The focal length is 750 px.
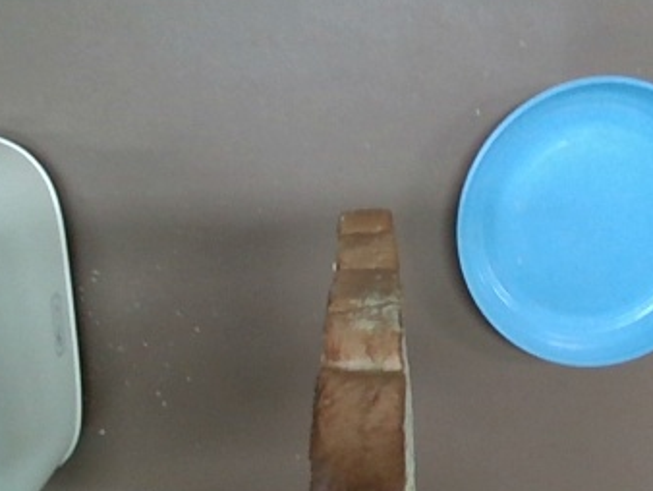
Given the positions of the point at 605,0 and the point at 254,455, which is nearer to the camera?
the point at 605,0

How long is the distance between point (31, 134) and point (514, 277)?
0.330 metres

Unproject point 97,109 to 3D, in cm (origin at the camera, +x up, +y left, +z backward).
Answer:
(8.6, 14.4, -49.6)

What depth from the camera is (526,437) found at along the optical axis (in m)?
0.545

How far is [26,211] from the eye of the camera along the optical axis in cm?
45.0

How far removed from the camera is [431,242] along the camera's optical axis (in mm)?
515

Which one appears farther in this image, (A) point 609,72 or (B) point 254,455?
(B) point 254,455

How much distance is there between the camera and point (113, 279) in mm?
518

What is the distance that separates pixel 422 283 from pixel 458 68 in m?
0.148

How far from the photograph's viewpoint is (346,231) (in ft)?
0.635

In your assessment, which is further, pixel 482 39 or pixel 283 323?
pixel 283 323

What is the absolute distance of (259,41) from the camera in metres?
0.488

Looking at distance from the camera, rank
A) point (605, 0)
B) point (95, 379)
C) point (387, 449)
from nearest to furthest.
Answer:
1. point (387, 449)
2. point (605, 0)
3. point (95, 379)

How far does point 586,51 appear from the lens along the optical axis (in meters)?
0.490

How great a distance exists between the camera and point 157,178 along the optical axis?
1.657ft

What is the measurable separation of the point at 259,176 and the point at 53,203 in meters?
0.128

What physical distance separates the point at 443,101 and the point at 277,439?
26.5cm

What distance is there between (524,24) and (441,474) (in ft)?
1.073

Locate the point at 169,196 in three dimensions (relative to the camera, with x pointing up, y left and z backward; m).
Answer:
(0.032, 0.102, -0.507)

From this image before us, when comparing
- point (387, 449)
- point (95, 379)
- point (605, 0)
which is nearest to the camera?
point (387, 449)

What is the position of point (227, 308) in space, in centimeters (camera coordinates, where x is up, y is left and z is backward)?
(-4.3, 6.7, -52.3)

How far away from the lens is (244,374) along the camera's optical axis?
0.532 metres

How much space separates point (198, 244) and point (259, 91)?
10.9 cm
